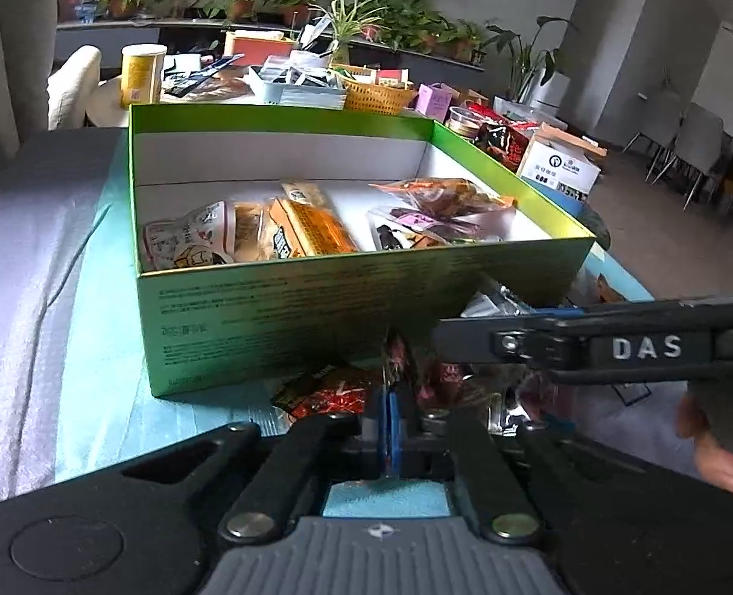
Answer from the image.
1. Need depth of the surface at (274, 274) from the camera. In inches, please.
I'd estimate 6.7 inches.
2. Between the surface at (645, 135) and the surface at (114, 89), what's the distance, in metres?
Looks like 4.357 metres.
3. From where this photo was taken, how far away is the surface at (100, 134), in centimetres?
Somewhere near 37.6 centimetres.
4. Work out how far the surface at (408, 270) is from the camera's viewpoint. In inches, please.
8.1 inches from the camera.
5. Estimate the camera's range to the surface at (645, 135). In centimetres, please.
Somewhere near 352.5 centimetres.
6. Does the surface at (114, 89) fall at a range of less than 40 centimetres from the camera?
no
